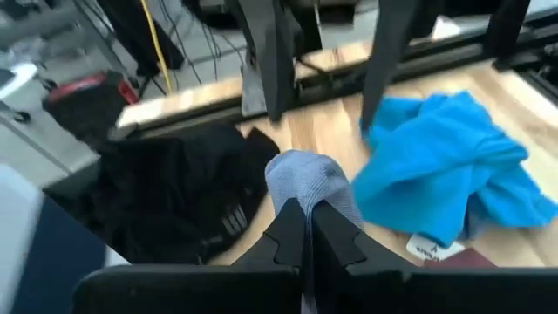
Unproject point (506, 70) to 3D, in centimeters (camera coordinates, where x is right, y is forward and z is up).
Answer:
(36.2, 44.8, 14.4)

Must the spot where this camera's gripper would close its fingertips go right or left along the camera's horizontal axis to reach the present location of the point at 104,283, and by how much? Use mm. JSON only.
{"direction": "left", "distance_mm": 32}

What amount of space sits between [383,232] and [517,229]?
0.134 meters

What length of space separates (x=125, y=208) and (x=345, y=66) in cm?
44.0

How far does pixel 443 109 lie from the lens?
320mm

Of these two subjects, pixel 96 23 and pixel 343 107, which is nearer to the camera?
pixel 343 107

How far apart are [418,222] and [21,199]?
311 millimetres

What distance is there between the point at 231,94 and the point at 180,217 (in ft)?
1.137

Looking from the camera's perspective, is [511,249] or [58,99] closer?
[511,249]

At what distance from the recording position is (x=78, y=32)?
2.174 meters

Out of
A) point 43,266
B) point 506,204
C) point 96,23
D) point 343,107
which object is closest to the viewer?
point 43,266

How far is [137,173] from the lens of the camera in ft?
0.914

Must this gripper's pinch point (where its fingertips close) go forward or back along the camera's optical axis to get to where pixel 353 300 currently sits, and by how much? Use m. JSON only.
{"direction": "back", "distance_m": 0.054}

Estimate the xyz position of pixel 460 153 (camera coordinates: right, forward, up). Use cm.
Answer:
(18.4, 28.7, 0.7)

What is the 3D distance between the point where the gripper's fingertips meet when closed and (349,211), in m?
0.019

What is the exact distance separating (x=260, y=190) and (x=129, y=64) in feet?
8.005

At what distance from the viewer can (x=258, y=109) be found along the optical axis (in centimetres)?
51.3

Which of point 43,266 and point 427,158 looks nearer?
point 43,266

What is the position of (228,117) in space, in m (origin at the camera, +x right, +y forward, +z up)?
(-0.099, 0.535, 0.080)

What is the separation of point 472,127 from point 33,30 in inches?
110.74

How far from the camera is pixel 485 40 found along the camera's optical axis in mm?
466

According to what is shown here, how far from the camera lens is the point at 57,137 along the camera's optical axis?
2181 millimetres

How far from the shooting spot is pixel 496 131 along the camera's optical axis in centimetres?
30.2

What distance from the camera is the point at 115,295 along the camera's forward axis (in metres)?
0.035

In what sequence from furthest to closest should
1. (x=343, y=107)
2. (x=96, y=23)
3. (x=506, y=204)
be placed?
(x=96, y=23) > (x=343, y=107) > (x=506, y=204)

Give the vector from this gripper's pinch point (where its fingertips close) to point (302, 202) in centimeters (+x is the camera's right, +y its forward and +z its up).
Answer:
(-0.3, -1.5, 0.5)

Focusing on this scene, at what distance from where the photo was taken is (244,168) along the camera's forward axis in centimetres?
36.4
